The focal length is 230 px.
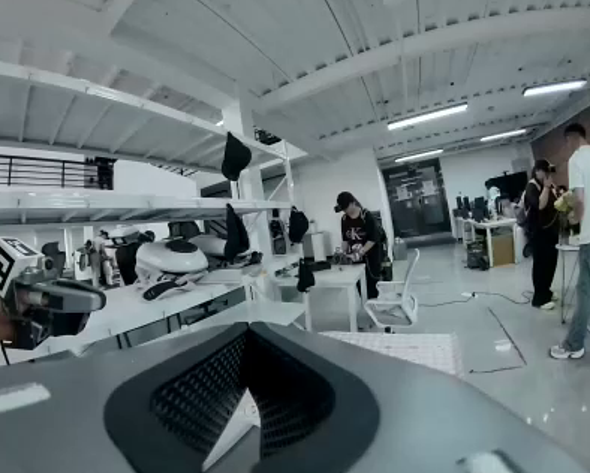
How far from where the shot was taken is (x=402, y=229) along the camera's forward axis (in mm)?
5593

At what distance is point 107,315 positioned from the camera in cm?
62.3

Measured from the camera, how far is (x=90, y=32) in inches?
28.94

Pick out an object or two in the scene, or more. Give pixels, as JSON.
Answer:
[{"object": "tablecloth", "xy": [399, 352]}]

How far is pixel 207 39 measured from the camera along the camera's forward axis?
139.0 centimetres

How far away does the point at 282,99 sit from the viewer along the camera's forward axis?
232.4 cm

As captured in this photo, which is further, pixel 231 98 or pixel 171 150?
pixel 231 98

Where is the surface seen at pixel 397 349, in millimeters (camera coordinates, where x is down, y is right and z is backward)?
(501, 463, -949)

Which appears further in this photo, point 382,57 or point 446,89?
point 446,89

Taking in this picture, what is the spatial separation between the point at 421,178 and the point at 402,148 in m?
0.898

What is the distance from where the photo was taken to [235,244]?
106.4 centimetres

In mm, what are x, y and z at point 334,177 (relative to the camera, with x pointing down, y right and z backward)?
(-1341, 931, -5110)

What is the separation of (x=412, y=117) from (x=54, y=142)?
3.752 meters

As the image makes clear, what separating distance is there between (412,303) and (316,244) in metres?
3.129

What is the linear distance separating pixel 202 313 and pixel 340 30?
3076mm

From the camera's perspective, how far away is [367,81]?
2.409 m

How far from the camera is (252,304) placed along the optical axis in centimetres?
195.4

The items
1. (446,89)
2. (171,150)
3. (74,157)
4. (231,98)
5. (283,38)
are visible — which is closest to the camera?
(171,150)
